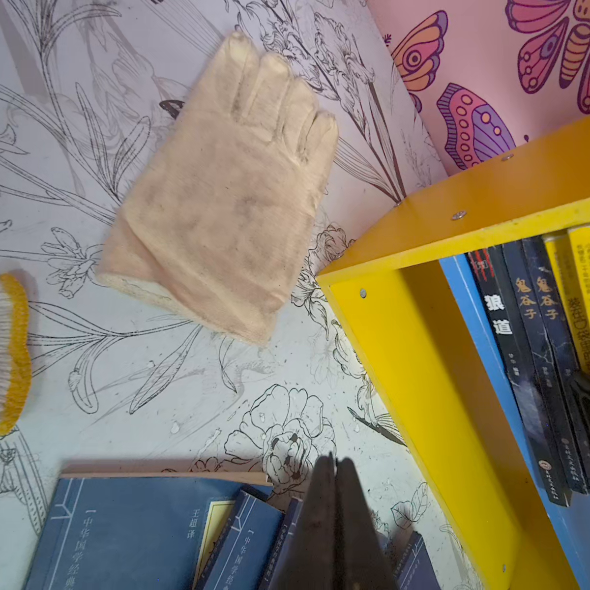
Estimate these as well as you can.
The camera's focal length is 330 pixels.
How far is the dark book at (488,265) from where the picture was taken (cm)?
21.4 cm.
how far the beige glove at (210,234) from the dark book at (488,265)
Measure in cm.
19.9 cm.
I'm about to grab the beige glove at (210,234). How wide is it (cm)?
13.3 cm.
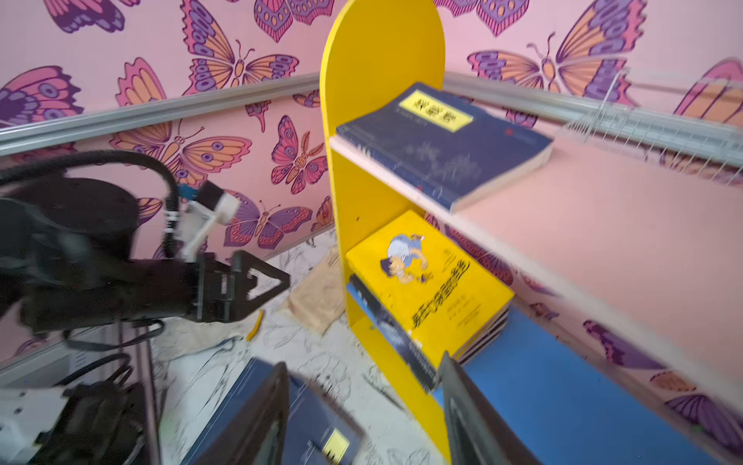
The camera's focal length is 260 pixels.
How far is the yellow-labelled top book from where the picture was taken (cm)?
36.4 cm.
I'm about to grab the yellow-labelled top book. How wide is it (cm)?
14.6 cm.
